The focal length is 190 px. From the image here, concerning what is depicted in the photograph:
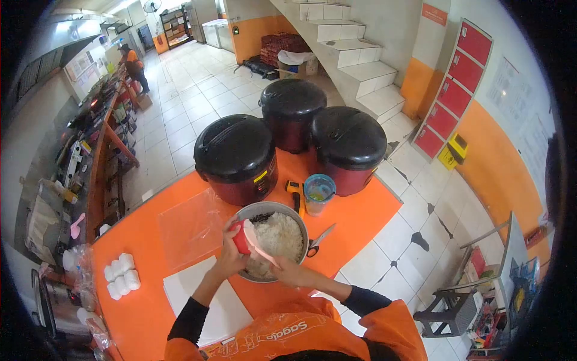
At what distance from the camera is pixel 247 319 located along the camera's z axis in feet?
1.48

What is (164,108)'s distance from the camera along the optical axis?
242.6cm

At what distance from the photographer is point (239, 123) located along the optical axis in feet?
1.67

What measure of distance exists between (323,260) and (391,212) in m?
0.33

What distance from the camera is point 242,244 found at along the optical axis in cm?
39.7

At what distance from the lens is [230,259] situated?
0.39 meters

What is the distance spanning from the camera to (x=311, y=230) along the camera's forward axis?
607mm

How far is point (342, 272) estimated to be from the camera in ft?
4.12

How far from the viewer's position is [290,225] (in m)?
0.53

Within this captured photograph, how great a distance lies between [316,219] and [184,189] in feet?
1.80

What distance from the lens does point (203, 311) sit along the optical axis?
0.32 m

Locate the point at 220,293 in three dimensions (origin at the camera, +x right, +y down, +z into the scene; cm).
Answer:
(-19.2, 38.1, 51.3)

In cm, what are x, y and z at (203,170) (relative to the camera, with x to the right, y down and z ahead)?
(-21.9, -2.7, 51.3)

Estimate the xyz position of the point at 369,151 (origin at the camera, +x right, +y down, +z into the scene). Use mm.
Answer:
(303, -94, 553)
